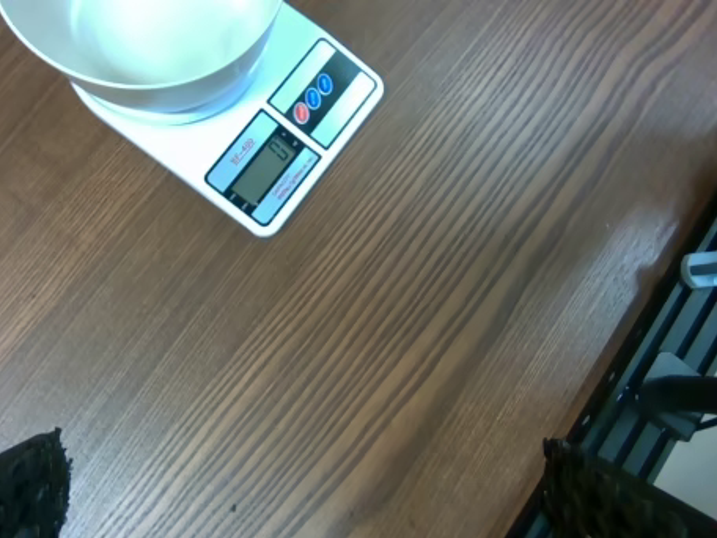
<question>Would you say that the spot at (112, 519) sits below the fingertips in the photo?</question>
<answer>yes</answer>
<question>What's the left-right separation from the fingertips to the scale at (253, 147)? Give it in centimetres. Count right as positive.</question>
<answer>-4.3</answer>
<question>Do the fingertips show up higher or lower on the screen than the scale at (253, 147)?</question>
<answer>lower</answer>
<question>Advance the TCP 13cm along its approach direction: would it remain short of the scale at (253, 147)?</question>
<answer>yes</answer>
